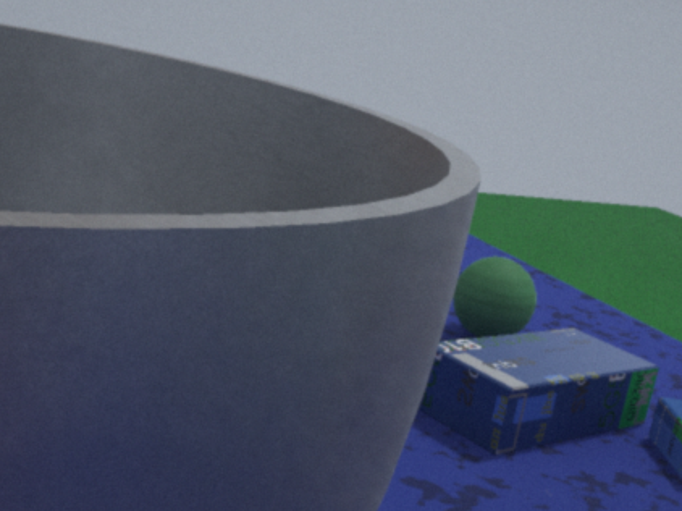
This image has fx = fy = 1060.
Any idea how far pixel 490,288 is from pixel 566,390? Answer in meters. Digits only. 0.106
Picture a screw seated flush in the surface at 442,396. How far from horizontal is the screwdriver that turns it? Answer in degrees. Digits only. 0
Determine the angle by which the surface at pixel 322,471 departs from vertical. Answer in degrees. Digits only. 5
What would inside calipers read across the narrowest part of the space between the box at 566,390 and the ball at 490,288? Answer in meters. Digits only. 0.037
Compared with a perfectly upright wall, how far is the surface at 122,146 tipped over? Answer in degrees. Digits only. 5
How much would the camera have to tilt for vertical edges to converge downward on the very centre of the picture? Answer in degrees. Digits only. 76
